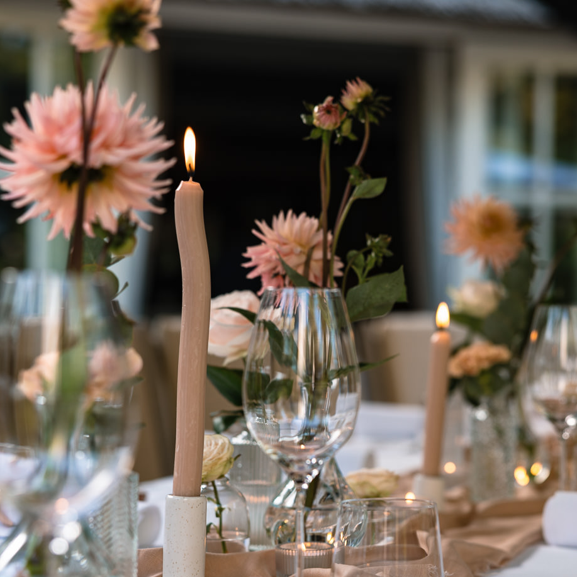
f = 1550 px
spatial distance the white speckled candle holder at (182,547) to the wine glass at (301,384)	15.8 centimeters
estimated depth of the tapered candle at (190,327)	119.0 centimeters
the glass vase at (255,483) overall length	11.6 centimeters
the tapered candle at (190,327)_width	1.8 centimeters
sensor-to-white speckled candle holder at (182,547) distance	117.9 centimeters
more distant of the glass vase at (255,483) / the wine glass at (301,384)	The glass vase
